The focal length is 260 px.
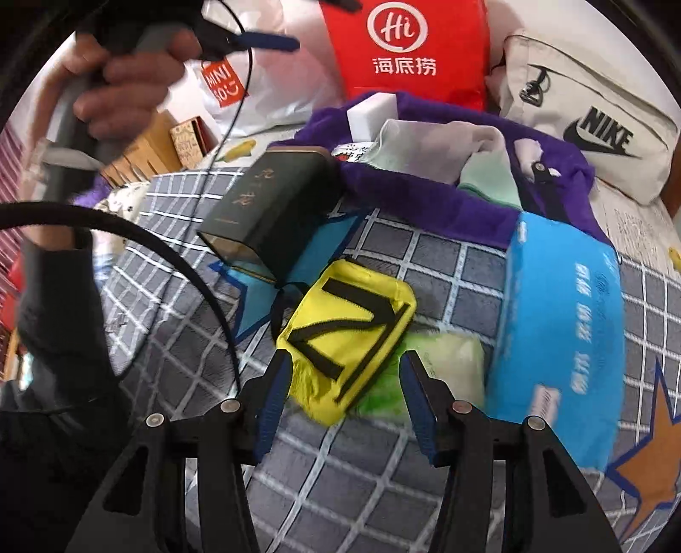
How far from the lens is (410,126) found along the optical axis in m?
0.25

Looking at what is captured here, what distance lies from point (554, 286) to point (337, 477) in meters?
0.17

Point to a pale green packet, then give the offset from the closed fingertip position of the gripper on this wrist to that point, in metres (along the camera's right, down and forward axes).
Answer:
(450, 362), offset (0.058, 0.005, 0.007)

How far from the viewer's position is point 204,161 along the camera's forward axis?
405mm

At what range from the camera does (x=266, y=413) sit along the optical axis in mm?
77

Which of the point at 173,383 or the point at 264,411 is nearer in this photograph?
the point at 264,411

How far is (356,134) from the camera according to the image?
0.959 feet

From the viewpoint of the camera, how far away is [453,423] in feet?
0.23

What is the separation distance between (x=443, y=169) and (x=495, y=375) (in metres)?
0.20

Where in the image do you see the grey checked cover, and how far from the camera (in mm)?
(170,340), 202 mm

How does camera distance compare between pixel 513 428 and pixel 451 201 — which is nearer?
pixel 513 428

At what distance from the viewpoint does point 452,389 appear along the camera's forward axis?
128mm

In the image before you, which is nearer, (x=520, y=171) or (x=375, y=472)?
(x=375, y=472)

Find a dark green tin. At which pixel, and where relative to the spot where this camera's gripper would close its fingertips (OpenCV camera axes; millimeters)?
(272, 200), offset (-56, -103, 54)

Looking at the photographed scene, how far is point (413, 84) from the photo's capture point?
0.28 meters

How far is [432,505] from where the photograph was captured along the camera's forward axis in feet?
0.36

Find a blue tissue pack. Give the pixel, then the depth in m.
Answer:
[561,323], 0.097 m

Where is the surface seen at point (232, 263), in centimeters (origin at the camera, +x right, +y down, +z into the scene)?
(-10.7, -2.4, 23.0)

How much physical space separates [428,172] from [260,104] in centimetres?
30.1

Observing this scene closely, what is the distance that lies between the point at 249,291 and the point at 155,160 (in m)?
0.88

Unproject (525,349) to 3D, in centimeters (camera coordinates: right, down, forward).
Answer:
(8.4, 2.8, 10.0)
